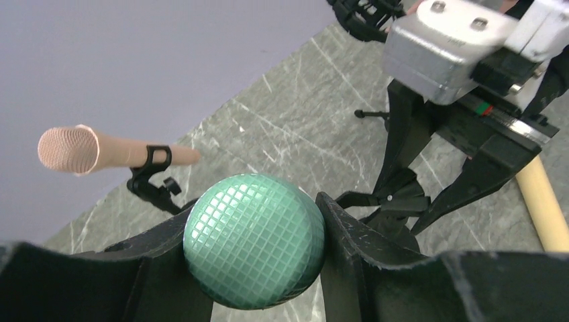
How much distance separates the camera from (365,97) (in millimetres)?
575

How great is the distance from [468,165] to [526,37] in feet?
0.30

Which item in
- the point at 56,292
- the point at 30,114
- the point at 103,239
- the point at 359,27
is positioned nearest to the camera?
the point at 56,292

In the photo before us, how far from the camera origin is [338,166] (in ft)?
1.69

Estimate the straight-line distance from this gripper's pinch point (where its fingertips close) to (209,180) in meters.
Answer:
0.43

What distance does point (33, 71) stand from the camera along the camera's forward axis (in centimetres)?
40.3

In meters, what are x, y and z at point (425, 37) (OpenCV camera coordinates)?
(0.061, -0.053, 0.123)

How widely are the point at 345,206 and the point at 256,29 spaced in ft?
1.52

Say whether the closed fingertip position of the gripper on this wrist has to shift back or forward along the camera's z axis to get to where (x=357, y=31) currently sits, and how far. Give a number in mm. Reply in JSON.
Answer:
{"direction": "forward", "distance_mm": 124}

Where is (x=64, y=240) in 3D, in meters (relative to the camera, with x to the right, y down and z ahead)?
(-0.434, 0.154, 0.567)

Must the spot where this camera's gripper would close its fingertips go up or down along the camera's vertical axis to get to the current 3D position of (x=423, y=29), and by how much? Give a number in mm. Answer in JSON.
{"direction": "up", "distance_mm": 76}

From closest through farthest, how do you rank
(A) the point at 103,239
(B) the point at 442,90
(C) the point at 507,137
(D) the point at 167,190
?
(B) the point at 442,90, (C) the point at 507,137, (D) the point at 167,190, (A) the point at 103,239

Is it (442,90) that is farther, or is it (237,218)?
(442,90)

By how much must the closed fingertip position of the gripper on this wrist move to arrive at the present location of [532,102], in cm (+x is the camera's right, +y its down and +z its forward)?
(15.3, -5.3, 1.9)

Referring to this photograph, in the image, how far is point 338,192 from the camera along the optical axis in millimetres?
493

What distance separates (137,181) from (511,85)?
37.1 centimetres

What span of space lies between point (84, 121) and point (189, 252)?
0.52 metres

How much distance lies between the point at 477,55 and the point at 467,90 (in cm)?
2.0

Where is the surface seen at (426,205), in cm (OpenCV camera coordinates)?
(11.5, 3.4, 23.2)

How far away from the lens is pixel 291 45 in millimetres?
672

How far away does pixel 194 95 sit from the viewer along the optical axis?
591 mm

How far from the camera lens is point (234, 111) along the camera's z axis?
0.63 metres

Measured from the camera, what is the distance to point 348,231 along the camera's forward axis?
9.1cm

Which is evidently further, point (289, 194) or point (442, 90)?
point (442, 90)

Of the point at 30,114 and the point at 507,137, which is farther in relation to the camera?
the point at 30,114

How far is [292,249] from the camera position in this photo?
80 millimetres

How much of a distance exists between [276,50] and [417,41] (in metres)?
0.57
